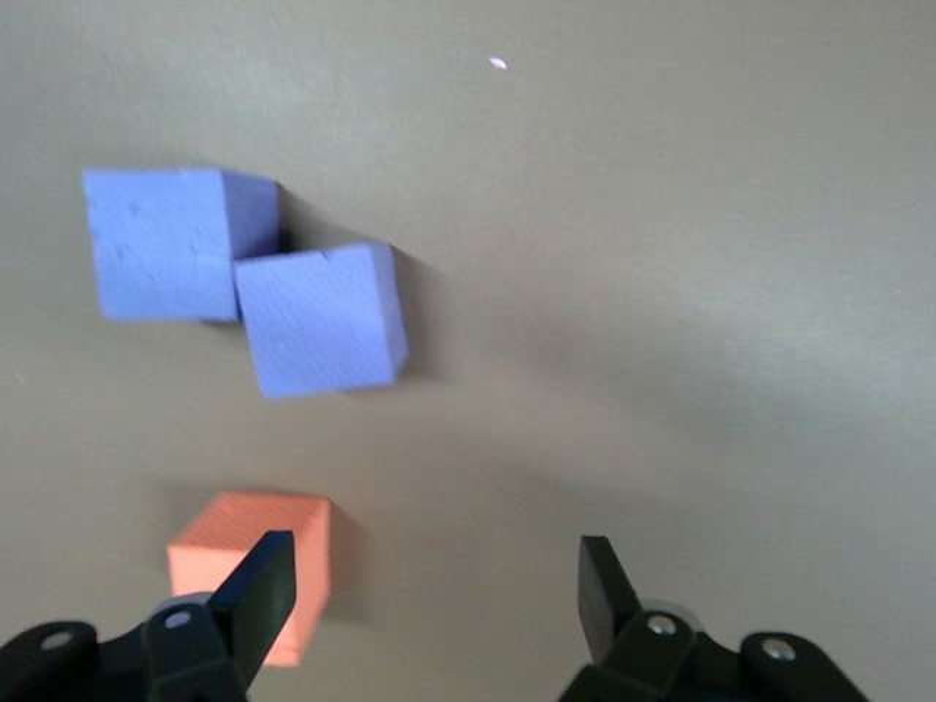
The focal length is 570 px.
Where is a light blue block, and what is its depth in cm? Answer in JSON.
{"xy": [323, 315], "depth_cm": 24.0}
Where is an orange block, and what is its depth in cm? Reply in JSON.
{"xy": [212, 544], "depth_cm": 27.1}
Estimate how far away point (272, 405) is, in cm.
31.2
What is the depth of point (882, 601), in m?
0.332
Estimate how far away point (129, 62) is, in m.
0.274
